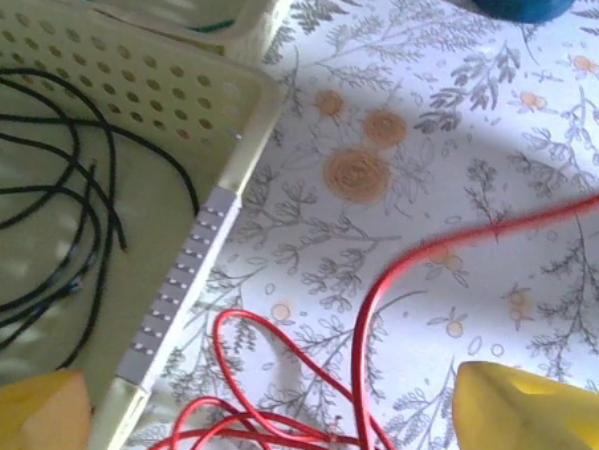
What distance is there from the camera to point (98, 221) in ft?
0.902

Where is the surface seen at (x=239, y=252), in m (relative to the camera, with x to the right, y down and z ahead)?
(-0.033, 0.015, 0.280)

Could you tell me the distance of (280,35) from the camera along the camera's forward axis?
35.9 cm

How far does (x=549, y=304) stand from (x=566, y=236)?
4.5 cm

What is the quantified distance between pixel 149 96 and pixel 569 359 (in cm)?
25.5

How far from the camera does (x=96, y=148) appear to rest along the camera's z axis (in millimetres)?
297

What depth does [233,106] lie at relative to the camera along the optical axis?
0.251 metres

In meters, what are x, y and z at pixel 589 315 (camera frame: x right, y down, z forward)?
(0.151, 0.047, 0.283)

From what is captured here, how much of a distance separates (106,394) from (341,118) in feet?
0.736

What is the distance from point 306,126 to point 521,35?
18.2cm

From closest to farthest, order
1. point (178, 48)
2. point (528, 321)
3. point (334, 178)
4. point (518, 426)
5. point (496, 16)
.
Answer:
point (518, 426) → point (178, 48) → point (528, 321) → point (334, 178) → point (496, 16)

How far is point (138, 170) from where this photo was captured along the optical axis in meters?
0.293

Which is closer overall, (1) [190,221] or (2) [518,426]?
(2) [518,426]

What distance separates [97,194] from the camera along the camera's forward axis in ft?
0.925

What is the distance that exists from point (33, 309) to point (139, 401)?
0.113 metres

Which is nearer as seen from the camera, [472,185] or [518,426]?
[518,426]

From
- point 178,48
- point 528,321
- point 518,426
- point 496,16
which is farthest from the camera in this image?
point 496,16

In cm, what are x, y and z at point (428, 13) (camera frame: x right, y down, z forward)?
(9.5, -15.6, 38.2)

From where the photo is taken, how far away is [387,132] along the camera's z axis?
1.075ft

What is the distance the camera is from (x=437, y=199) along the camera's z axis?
30.8cm

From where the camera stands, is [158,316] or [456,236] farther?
[456,236]

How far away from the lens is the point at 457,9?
0.387m

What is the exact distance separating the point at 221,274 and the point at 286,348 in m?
0.051
